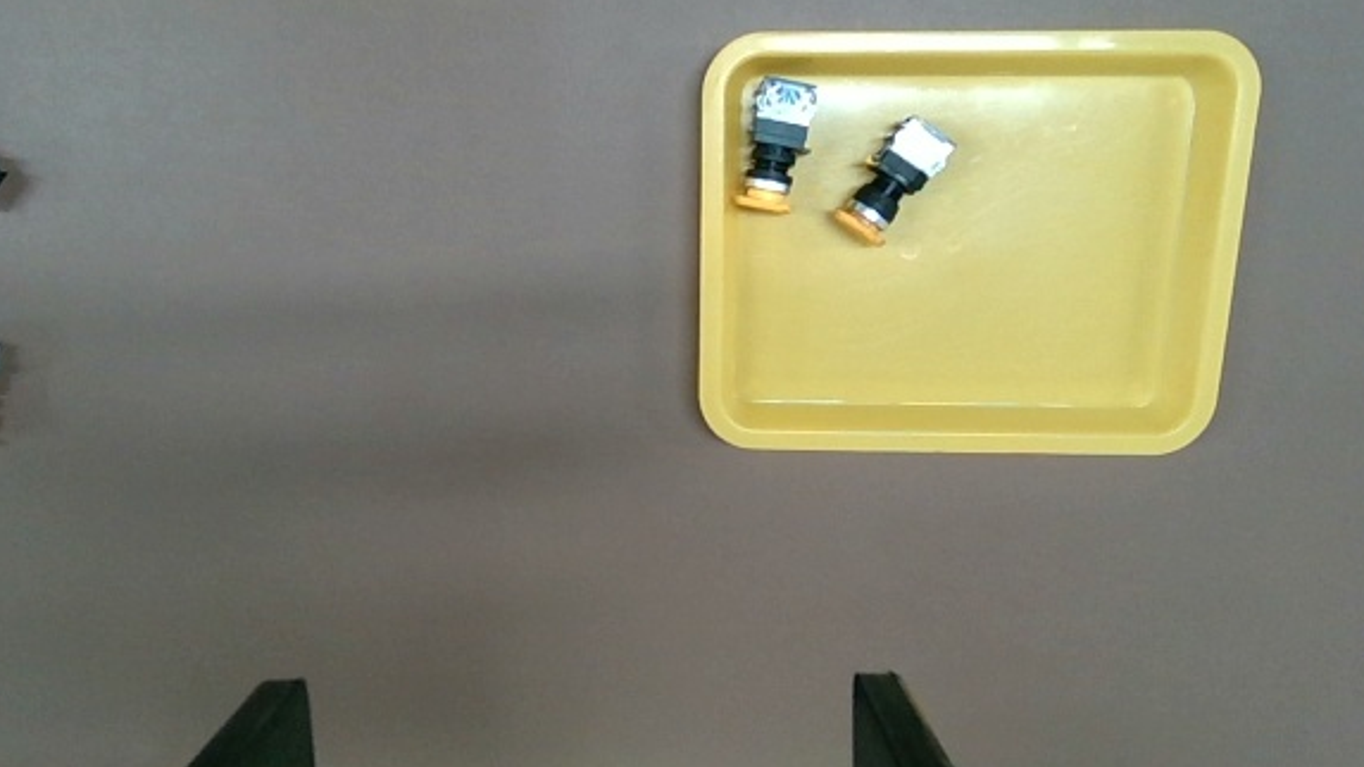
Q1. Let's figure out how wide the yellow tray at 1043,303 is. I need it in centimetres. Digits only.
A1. 33.4

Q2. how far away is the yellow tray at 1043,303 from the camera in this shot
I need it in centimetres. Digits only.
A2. 60.9

